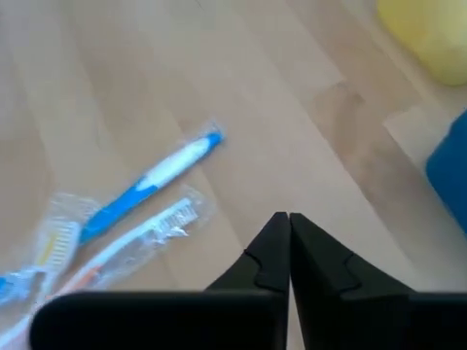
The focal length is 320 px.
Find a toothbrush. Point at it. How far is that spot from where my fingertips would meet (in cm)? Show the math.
Where the fingertips would meet: at (292, 227), depth ≈ 10.9 cm
Toothbrush: at (183, 158), depth ≈ 22.3 cm
Ahead = object depth − fingertip depth = 22.3 − 10.9 = 11.4 cm
Right of the fingertips ≈ -6.6 cm
Down from the fingertips ≈ -2.9 cm
Distance = √(ahead² + right² + down²) = √(11.4² + (-6.6)² + (-2.9)²) = 13.5 cm
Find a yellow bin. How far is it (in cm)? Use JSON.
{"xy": [455, 40], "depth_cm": 23.0}
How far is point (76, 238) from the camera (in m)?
0.198
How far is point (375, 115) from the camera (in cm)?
25.0
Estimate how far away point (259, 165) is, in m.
0.229
